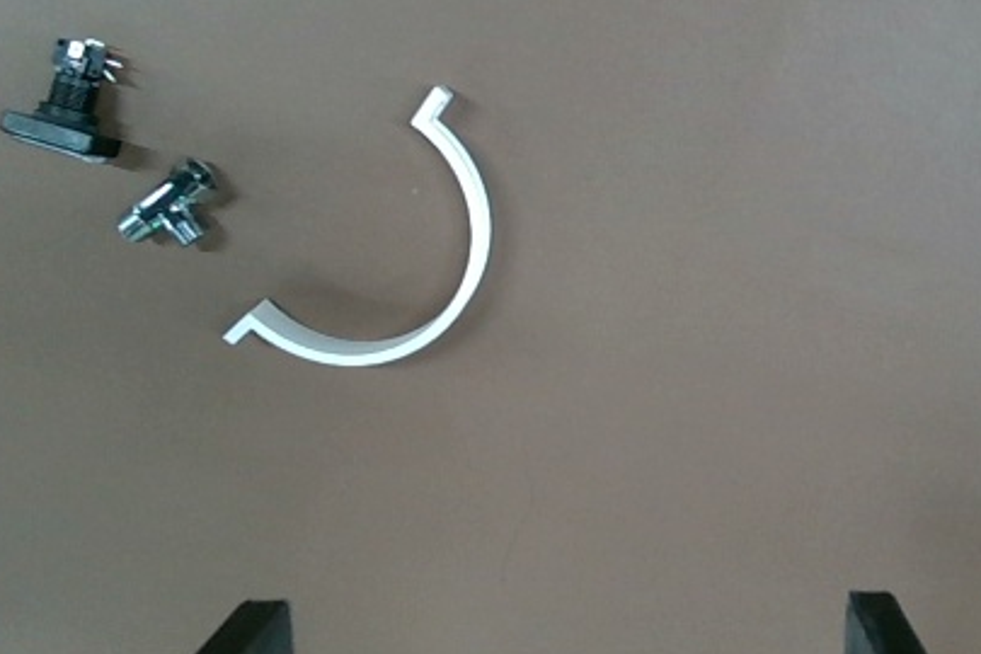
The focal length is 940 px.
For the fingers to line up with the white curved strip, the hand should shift 191 millimeters to the left.
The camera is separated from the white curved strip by 547 millimeters.
